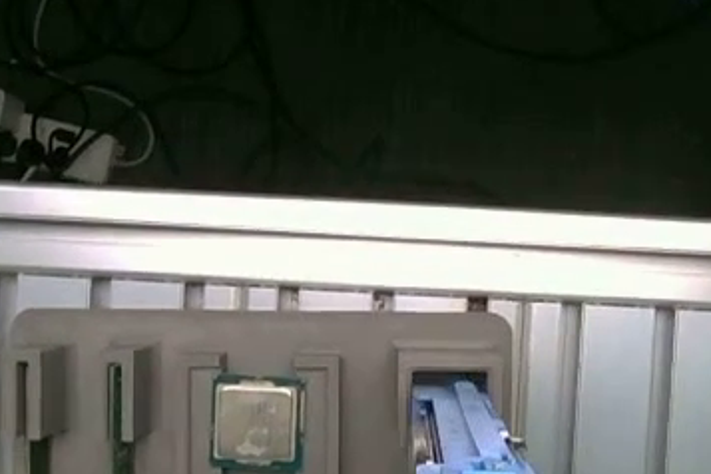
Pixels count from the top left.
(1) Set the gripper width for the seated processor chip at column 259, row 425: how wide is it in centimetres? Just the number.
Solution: 3.5
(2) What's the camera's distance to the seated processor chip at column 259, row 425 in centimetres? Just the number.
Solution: 30.9
